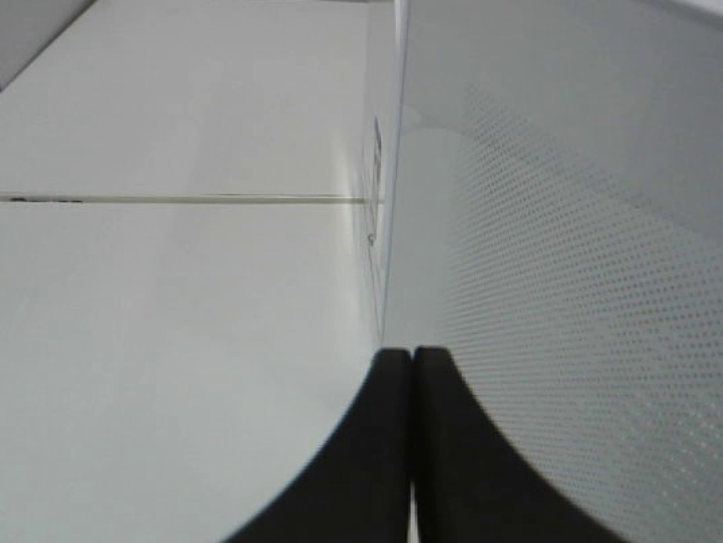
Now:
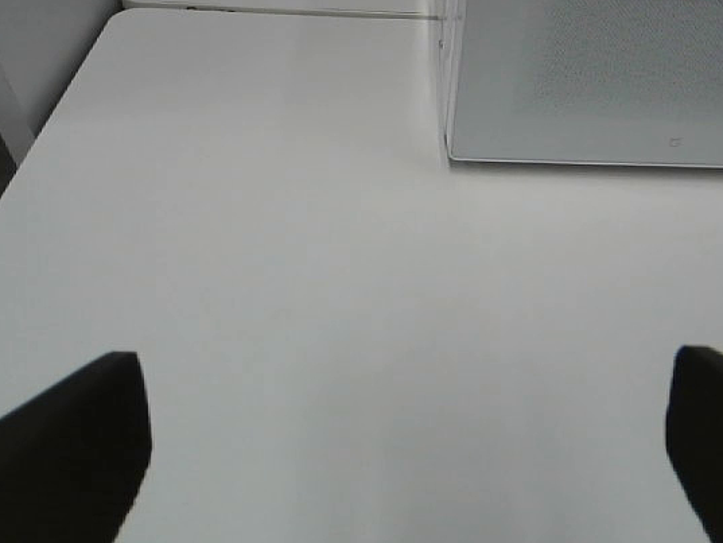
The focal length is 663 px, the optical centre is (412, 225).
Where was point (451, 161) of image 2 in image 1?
hidden
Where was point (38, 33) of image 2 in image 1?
out of view
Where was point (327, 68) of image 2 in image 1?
[209, 278]
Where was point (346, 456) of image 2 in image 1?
out of view
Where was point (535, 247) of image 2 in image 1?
out of view
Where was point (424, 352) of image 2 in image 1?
out of view
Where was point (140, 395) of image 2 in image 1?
on the gripper
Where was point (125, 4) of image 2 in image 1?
out of view
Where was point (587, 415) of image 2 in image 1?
out of view
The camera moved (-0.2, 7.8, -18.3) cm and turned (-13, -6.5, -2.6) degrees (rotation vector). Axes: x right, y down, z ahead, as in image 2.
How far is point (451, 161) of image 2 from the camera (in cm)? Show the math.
Match in image 1: hidden, so can't triangulate
Estimated depth: about 54.1 cm
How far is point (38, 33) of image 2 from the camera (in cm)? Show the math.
Match in image 1: out of view, so can't triangulate
Estimated depth: about 57.5 cm
